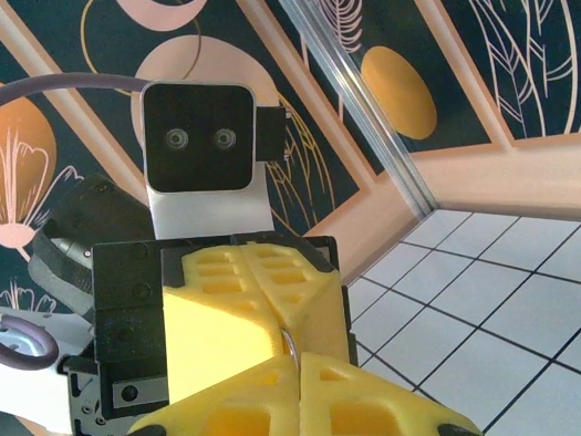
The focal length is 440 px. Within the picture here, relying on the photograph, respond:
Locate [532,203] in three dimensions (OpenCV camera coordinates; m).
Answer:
(0.357, -0.022, 0.640)

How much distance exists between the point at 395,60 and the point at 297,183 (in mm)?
270

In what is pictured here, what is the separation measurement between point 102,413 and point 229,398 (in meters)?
0.12

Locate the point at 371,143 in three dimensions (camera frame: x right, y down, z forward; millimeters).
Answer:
(156, -144, 845)

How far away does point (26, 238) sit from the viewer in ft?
2.24

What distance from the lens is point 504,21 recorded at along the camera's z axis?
490mm

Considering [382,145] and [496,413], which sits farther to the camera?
[382,145]

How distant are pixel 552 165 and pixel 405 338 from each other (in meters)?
0.30

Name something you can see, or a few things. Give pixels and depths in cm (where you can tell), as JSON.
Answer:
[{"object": "metal corner post", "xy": [346, 92], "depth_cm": 81.0}, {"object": "keyring", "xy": [289, 343]}]

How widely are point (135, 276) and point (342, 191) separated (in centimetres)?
69.9

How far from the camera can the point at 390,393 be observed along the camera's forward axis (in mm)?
72

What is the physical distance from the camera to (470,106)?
24.44 inches

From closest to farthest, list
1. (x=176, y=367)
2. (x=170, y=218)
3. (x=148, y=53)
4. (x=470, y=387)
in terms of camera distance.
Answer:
(x=176, y=367) → (x=170, y=218) → (x=470, y=387) → (x=148, y=53)

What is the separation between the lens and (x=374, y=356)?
1.893 ft

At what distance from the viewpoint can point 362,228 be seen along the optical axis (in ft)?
2.80

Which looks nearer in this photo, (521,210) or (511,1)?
(511,1)

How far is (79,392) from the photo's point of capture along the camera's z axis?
25.3cm

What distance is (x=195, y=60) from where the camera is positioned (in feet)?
2.44
